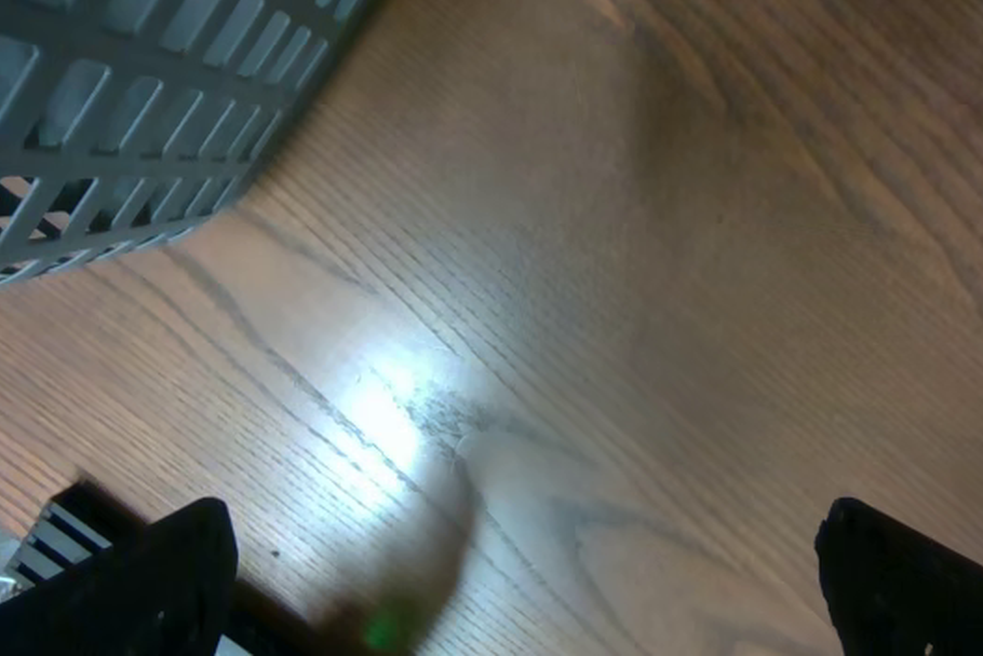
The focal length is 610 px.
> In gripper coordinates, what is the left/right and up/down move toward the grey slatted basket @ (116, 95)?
left by 112 mm / up by 55 mm
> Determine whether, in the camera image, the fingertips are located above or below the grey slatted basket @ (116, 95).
below
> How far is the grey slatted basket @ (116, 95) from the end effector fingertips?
roughly 163 mm
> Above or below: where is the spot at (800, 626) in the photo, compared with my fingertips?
below
